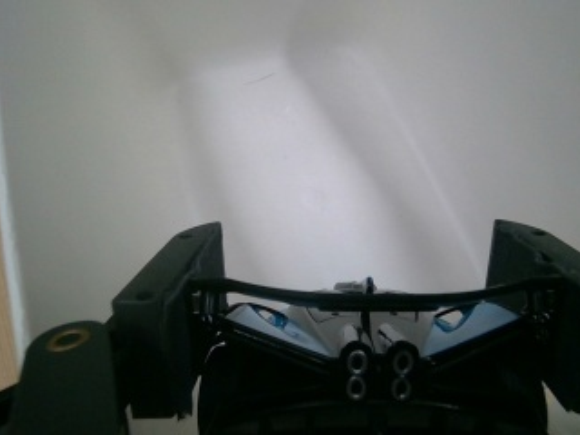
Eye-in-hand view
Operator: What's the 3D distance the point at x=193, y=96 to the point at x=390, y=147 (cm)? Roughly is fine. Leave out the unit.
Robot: 14
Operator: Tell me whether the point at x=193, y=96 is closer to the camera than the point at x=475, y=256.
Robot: nope
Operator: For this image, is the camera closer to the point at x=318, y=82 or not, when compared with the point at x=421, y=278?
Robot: nope
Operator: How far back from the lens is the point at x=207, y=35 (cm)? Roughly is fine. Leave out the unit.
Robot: 25
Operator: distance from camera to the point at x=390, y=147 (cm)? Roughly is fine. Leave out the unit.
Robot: 26
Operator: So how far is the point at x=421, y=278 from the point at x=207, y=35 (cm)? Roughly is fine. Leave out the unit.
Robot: 20
